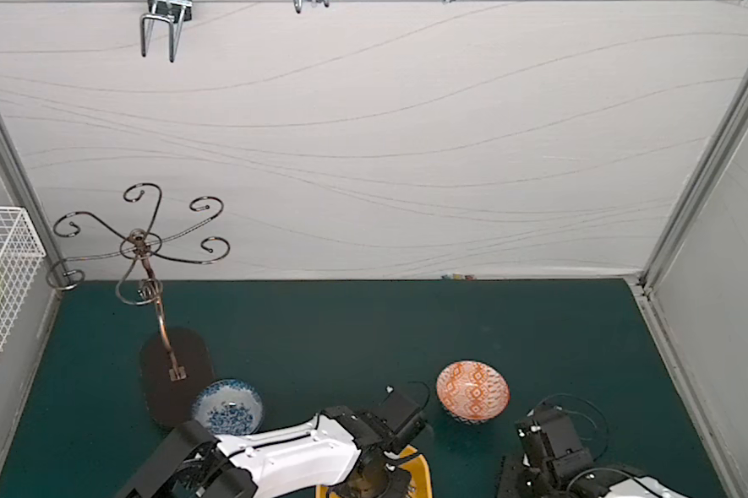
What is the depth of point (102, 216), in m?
0.863
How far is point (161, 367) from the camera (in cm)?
106.9
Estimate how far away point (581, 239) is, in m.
1.200
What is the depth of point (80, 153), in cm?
105.1
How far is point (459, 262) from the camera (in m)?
1.258
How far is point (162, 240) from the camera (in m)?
0.846
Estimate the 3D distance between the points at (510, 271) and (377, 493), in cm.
63.6
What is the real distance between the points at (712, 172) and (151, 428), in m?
1.048
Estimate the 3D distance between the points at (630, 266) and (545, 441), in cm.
71.5
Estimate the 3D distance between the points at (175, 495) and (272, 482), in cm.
8.7
